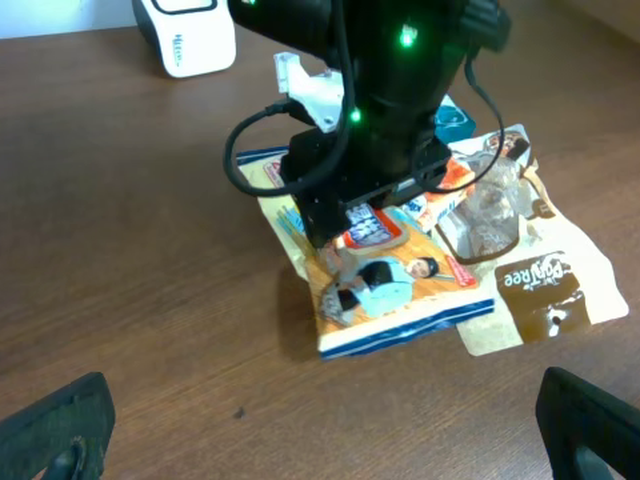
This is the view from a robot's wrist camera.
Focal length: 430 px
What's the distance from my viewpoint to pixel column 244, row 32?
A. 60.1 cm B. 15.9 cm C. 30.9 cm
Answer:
A
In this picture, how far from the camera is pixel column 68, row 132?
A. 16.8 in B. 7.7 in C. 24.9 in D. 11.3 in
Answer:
A
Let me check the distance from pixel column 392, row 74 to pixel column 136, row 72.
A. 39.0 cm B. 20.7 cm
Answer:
A
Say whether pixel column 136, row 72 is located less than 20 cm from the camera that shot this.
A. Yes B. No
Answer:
B
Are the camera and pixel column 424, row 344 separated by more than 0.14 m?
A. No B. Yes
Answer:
B
